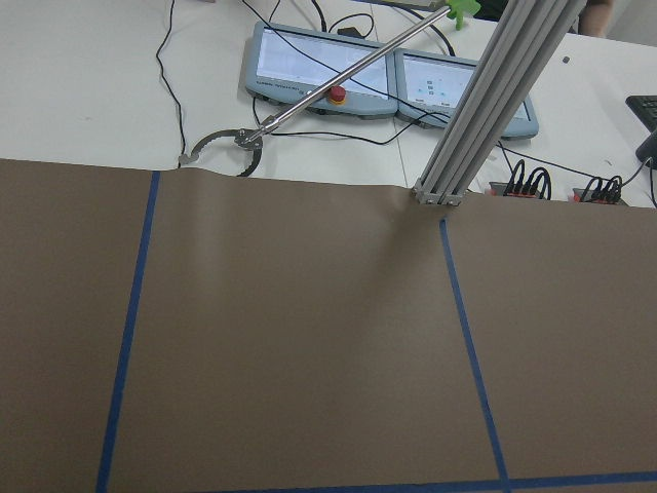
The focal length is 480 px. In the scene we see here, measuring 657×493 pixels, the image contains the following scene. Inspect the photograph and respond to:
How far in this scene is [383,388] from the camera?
535mm

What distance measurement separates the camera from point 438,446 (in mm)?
511

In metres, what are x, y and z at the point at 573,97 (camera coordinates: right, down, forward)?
(0.572, -0.356, 1.115)

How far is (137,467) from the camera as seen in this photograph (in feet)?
1.473

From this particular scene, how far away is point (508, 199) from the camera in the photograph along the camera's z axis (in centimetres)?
73.6

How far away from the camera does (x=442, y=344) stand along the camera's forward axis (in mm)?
579

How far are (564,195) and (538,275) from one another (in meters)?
0.326

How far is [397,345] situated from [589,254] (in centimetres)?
35.0

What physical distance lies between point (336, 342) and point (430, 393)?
12.1 centimetres

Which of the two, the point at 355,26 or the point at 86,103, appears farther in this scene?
the point at 355,26

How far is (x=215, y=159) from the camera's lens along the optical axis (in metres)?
0.811

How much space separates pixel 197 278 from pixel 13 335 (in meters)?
0.194

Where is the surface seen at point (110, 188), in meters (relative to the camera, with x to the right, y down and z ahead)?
(-0.282, -0.078, 0.616)

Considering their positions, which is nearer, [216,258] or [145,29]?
[216,258]

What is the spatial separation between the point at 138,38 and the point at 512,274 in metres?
0.832

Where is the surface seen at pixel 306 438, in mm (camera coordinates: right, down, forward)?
(-23, 194, 491)

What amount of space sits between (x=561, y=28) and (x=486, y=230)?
0.959 ft

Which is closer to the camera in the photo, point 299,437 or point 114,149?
point 299,437

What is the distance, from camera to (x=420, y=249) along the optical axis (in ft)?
2.142

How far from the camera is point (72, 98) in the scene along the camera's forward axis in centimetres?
83.0

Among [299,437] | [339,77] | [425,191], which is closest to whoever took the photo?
[299,437]

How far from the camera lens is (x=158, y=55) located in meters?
0.931

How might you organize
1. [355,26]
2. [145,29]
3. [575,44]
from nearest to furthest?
[145,29]
[355,26]
[575,44]
